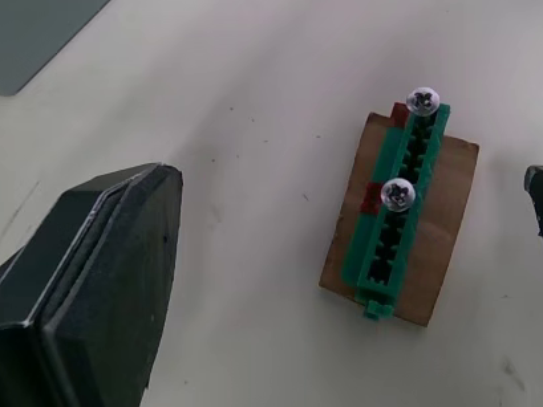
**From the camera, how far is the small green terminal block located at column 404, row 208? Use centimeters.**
That's 10.5cm.

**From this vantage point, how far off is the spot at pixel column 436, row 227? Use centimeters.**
11.4cm from the camera.

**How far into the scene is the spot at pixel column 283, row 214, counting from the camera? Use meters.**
Its depth is about 0.124m.

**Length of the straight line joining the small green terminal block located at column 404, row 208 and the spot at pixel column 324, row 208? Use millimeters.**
The distance is about 23mm.

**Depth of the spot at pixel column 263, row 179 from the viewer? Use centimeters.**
Somewhere near 12.7cm.

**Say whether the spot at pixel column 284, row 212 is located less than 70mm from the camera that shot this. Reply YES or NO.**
NO

